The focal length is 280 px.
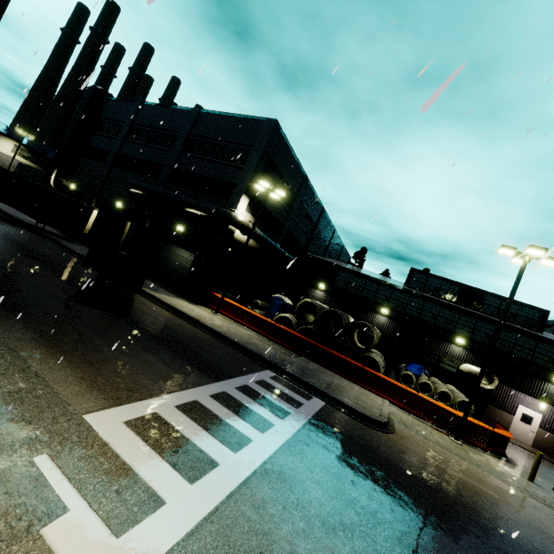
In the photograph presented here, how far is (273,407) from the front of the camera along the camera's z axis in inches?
359

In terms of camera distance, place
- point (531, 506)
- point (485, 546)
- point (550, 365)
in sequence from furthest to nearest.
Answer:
point (550, 365) → point (531, 506) → point (485, 546)

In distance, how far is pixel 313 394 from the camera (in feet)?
39.3

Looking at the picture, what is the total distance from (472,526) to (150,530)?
7.93m

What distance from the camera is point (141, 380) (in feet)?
24.2

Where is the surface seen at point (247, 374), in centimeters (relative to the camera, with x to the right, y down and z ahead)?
(-114, 380, 1113)

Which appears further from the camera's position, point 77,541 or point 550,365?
point 550,365

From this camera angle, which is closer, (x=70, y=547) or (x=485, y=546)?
(x=70, y=547)

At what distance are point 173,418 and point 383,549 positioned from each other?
4.70 m

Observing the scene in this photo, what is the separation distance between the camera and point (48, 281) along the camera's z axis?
1210 cm

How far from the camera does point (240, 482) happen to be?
528 cm

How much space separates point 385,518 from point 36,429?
6.75m

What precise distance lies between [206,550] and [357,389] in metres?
12.8

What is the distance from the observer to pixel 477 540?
665 cm

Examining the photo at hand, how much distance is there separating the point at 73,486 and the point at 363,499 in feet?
18.6

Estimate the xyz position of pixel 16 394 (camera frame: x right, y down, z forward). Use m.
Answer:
(-4.47, 2.01, 4.93)

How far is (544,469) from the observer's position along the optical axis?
16.2 metres

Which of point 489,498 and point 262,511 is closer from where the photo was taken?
point 262,511

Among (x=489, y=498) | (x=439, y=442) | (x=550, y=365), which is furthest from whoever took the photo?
(x=550, y=365)

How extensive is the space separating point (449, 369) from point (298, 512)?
22.0 m

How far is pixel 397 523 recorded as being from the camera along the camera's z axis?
237 inches

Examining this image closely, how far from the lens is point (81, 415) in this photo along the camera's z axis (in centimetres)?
523

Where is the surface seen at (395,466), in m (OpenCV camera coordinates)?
(3.59, 5.74, 8.67)
